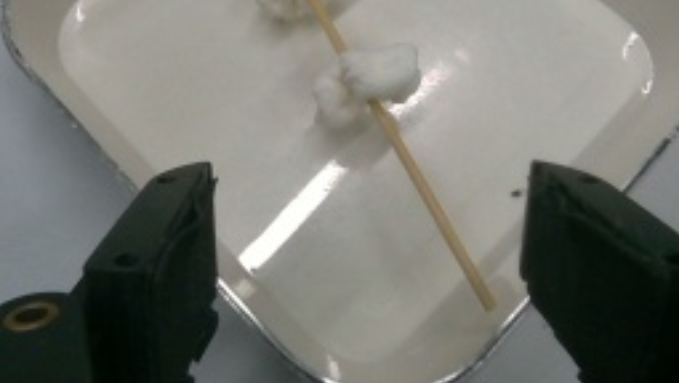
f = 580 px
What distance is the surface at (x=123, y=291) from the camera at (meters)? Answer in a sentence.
I'd say 0.067 m.
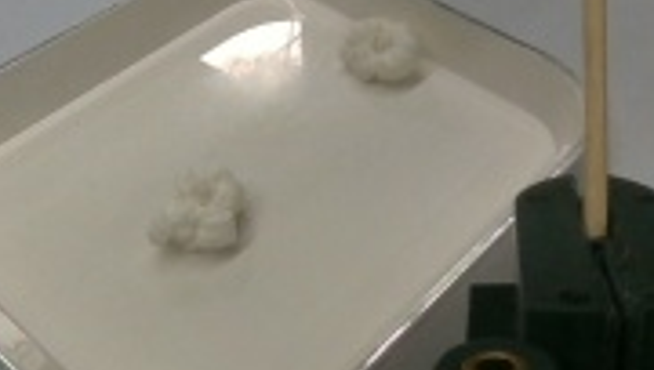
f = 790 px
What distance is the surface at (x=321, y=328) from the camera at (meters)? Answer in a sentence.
I'd say 0.194 m.
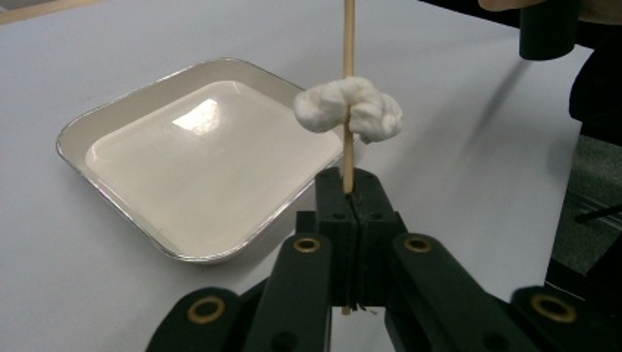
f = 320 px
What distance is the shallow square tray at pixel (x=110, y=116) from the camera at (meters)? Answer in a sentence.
I'd say 0.219 m.
